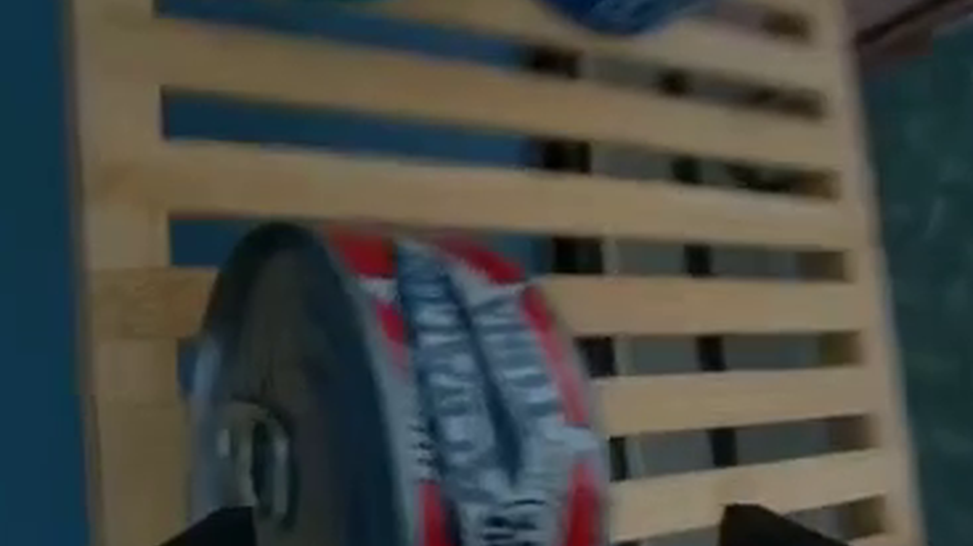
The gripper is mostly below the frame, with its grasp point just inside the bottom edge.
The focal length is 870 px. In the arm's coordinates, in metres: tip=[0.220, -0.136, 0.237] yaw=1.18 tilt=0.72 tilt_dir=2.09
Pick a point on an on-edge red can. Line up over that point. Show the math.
On-edge red can: pixel (414, 523)
Spot straight below the gripper: (488, 543)
Gap right in the picture: about -0.012 m
Gap up in the picture: about 0.001 m
Picture right, in the arm's axes = (cos(yaw), sin(yaw)) = (cos(1.18), sin(1.18)) = (0.381, 0.925)
Picture up, in the arm's axes = (-sin(yaw), cos(yaw)) = (-0.925, 0.381)
Move = gap right * picture right + gap up * picture up = -0.012 * (0.381, 0.925) + 0.001 * (-0.925, 0.381) = (-0.005, -0.011) m
New position = tip + move = (0.220, -0.136) + (-0.005, -0.011) = (0.215, -0.147) m
Distance to move = sqrt((-0.005)^2 + (-0.011)^2) = 0.012 m
Lined up already (within 0.02 m)? 0.012 < 0.02, so yes
